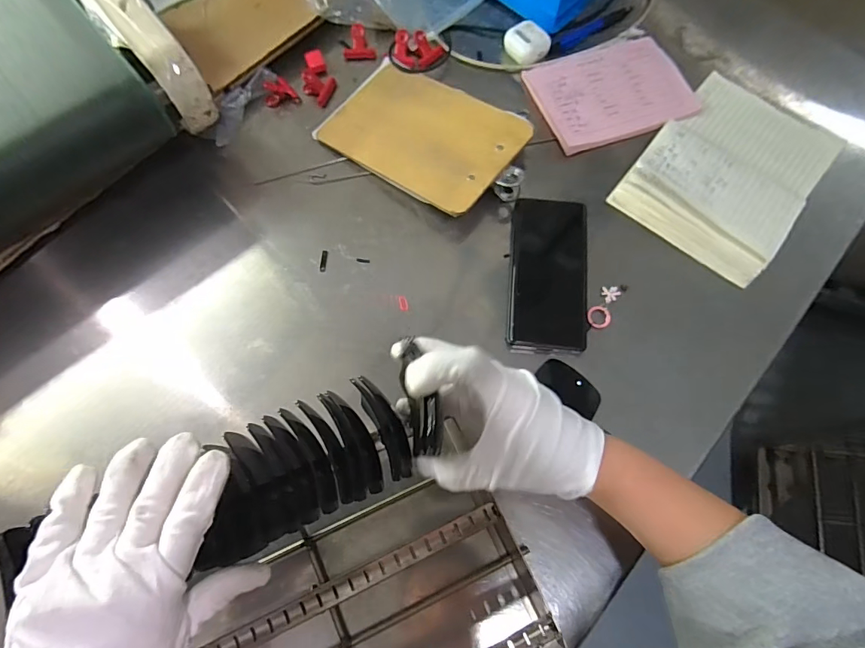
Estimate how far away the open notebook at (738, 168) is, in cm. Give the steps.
Edges: (770, 104), (678, 251)
Real span across the view: about 19.2 cm
Span in the image = sqrt((770 - 678)^2 + (251 - 104)^2) = 173 px
Focal length: about 440 px
Distance = focal length * real span / span in the image = 440 * 19.2 / 173 = 48.8 cm
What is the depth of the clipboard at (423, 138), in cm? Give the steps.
Edges: (348, 98), (500, 173)
Real span across the view: about 19.0 cm
Span in the image = sqrt((500 - 348)^2 + (173 - 98)^2) = 169 px
Distance = focal length * real span / span in the image = 440 * 19.0 / 169 = 49.5 cm
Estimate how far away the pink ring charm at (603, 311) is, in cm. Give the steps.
Edges: (613, 286), (593, 329)
Real span across the view: about 4.9 cm
Span in the image = sqrt((613 - 593)^2 + (329 - 286)^2) = 47 px
Distance = focal length * real span / span in the image = 440 * 4.9 / 47 = 45.9 cm
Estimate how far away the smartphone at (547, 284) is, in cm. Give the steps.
Edges: (552, 200), (546, 352)
Real span across the view: about 15.7 cm
Span in the image = sqrt((552 - 546)^2 + (352 - 200)^2) = 152 px
Distance = focal length * real span / span in the image = 440 * 15.7 / 152 = 45.4 cm
